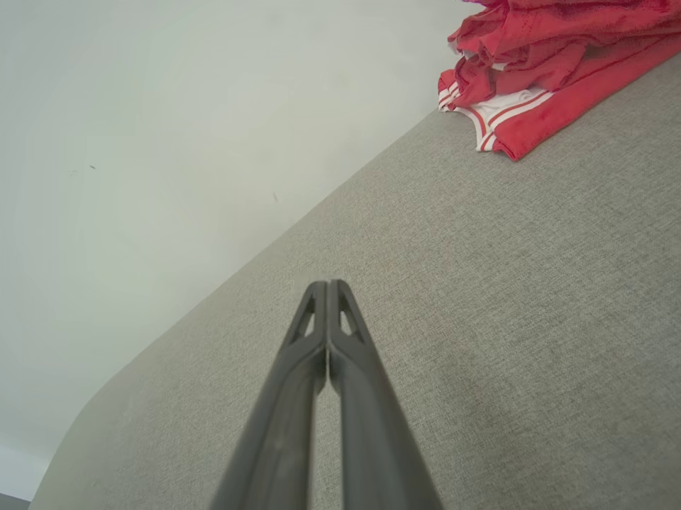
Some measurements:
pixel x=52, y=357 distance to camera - 78 cm
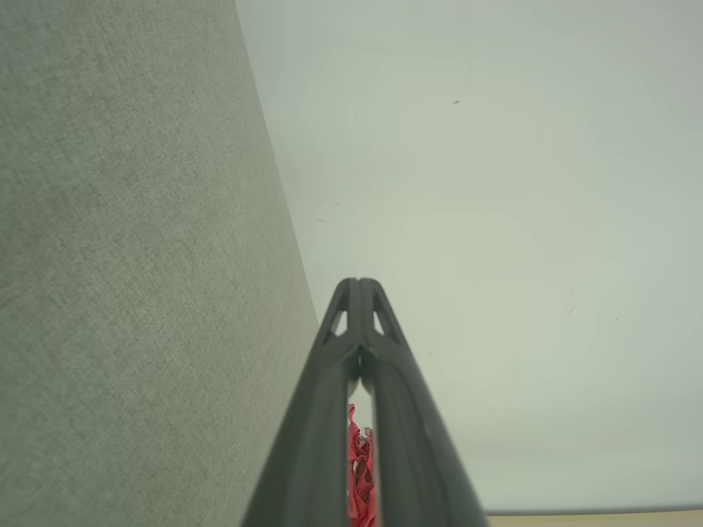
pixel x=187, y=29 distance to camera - 26 cm
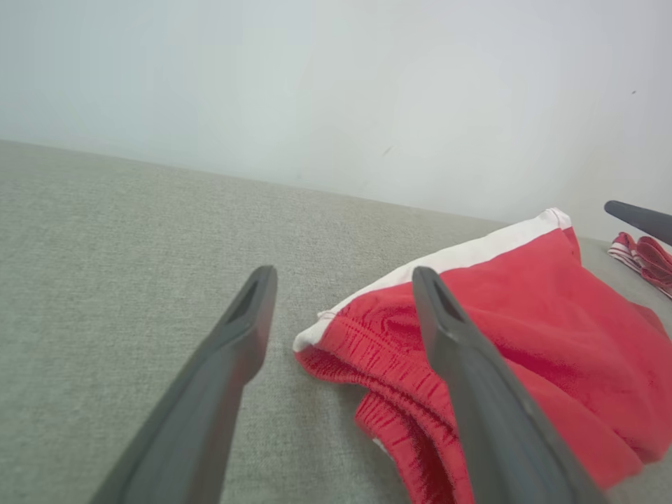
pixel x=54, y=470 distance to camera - 11 cm
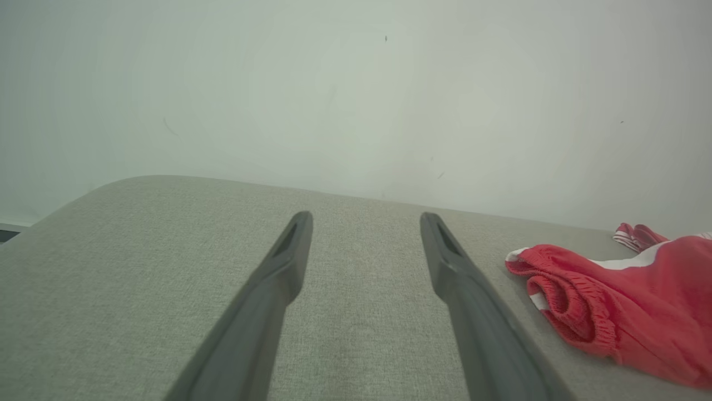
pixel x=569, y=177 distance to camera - 65 cm
